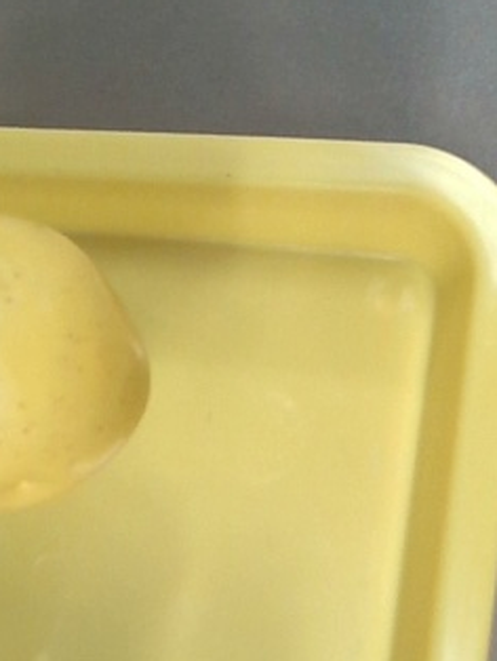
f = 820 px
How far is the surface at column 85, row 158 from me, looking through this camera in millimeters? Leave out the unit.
259
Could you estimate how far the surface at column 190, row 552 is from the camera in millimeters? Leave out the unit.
248
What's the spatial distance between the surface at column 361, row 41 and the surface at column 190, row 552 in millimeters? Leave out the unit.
171
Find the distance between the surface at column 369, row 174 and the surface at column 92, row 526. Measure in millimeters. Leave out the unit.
138
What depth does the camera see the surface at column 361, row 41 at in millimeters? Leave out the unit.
272
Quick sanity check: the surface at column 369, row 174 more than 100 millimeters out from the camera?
yes
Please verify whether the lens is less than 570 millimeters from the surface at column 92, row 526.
yes
